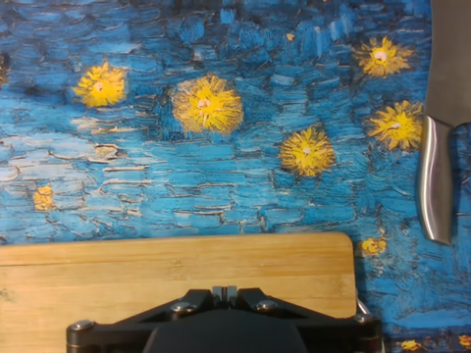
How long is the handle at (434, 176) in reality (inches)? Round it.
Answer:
4 in.
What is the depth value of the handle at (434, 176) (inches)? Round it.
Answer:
16 in.
